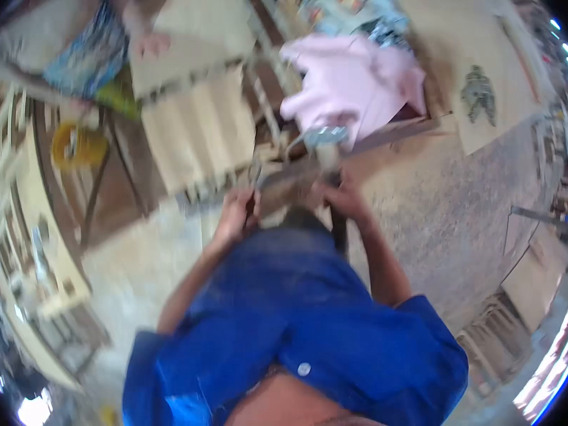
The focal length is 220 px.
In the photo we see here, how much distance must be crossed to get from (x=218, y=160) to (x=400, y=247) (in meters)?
1.514

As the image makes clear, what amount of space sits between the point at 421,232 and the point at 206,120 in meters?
1.711

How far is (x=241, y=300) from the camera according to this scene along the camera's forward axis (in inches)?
9.96

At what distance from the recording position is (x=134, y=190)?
1178mm

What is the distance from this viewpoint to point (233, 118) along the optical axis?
59.2 centimetres

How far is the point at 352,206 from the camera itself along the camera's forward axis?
0.396 meters

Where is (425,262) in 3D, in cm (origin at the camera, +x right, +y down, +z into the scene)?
(125.2, 44.0, 160.3)

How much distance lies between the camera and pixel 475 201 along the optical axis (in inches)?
61.26

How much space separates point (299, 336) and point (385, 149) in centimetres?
148.9

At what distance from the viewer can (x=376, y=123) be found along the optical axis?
19.34 inches

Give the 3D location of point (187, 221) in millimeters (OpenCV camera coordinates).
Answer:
(-603, 58, 1281)

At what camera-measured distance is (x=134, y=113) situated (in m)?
0.923

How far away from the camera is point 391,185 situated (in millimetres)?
1435

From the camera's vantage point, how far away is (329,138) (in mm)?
368

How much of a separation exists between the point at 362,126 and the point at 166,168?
573 millimetres

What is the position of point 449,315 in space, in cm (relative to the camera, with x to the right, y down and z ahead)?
(223.3, 138.4, 205.2)

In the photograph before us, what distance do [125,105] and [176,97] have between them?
1.762 feet
